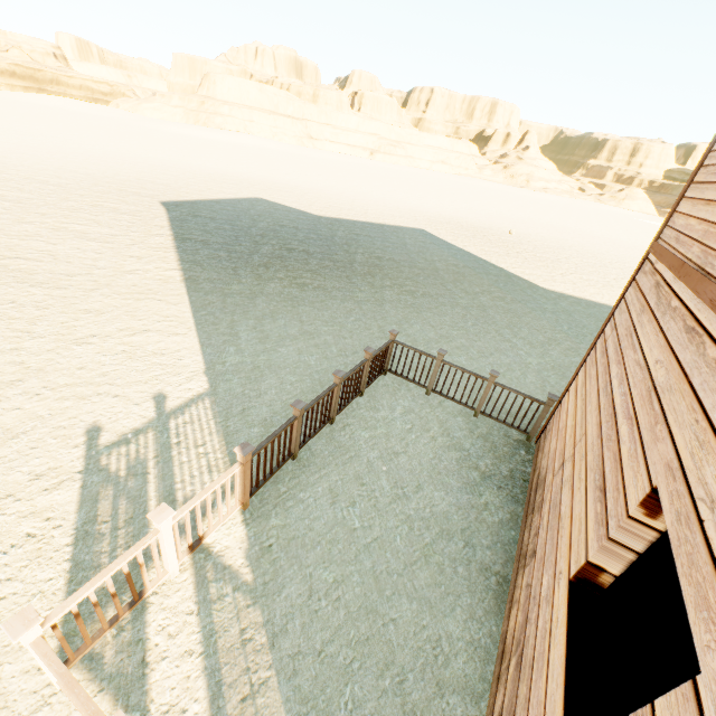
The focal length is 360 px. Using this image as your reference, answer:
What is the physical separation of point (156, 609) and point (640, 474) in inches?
169

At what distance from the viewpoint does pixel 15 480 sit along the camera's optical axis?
428 centimetres

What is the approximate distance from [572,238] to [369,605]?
113 ft

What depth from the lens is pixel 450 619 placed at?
3.81 meters

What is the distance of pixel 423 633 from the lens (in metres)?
3.65

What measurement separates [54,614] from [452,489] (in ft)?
14.8

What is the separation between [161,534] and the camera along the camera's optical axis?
3262mm

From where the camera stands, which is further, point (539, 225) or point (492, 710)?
point (539, 225)

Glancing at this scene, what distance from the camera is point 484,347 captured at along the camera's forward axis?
31.4 ft

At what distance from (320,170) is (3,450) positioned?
4524 cm

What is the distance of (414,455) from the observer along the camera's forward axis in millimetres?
5746

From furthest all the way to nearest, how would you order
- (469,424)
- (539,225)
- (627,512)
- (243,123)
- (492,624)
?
(243,123)
(539,225)
(469,424)
(492,624)
(627,512)

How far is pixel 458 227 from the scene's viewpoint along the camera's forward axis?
25156mm

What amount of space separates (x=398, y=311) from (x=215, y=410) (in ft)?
20.8

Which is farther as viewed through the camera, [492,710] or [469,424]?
[469,424]

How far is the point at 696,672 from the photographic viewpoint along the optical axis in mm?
1642

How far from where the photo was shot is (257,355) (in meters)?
7.41

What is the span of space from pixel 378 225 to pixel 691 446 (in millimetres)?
20742

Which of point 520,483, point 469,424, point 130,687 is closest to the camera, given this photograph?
point 130,687

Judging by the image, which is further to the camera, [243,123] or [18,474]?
[243,123]

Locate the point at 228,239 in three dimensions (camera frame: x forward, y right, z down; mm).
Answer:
(13695, -4943, -4515)

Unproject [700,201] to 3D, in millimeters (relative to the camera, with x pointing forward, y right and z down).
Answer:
(3664, 3509, -1597)

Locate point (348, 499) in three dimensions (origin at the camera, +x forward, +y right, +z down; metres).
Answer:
(4.85, -0.13, 1.92)
